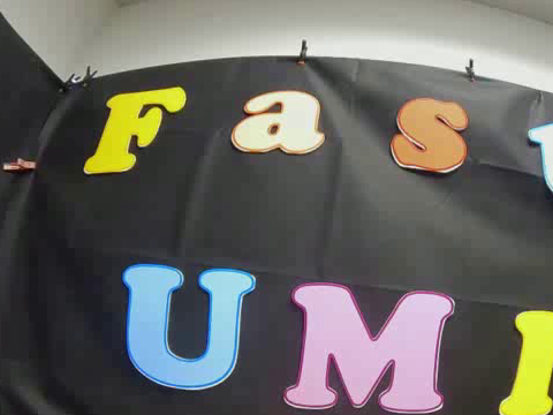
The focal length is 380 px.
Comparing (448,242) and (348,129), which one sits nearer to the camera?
(448,242)

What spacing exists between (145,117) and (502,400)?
4.061ft

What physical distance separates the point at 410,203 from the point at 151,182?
2.070 ft

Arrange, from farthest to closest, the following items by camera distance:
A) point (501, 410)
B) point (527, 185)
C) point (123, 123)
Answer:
point (123, 123) → point (527, 185) → point (501, 410)

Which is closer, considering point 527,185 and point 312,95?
point 527,185

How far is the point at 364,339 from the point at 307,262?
0.224m

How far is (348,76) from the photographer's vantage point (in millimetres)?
944

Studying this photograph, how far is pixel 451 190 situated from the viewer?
79.2 centimetres

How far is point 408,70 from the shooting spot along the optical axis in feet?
3.043

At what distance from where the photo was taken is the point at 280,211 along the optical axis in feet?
2.773

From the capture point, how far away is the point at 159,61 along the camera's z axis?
1.139 metres

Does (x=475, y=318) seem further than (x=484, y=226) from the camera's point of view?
No

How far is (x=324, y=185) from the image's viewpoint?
33.38 inches

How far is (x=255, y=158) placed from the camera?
904 millimetres

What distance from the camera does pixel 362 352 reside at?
2.319 feet

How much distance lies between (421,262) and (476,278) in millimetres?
131

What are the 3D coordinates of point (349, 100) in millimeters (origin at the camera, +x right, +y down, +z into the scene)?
(167, -316, 915)

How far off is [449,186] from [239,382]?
0.691 meters

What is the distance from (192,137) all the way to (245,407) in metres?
0.756

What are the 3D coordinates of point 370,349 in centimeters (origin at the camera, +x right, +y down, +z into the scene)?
(19.0, 33.3, 70.5)

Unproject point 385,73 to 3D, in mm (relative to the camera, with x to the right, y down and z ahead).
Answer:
(262, -428, 932)

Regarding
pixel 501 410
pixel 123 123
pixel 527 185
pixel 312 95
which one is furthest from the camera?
pixel 123 123

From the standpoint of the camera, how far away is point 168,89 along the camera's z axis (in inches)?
41.13
